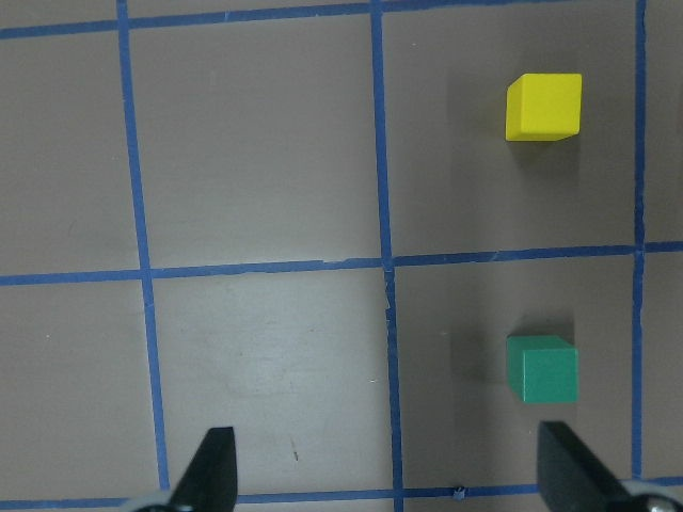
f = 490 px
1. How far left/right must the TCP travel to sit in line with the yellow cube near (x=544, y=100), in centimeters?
15.5 right
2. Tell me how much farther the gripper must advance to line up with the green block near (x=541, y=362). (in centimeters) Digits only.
27.3
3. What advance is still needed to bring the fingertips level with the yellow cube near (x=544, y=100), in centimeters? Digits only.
27.9
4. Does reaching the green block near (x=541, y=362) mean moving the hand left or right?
right
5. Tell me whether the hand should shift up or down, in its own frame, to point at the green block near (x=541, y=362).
down
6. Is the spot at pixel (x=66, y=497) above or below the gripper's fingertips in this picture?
below
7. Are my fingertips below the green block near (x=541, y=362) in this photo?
yes
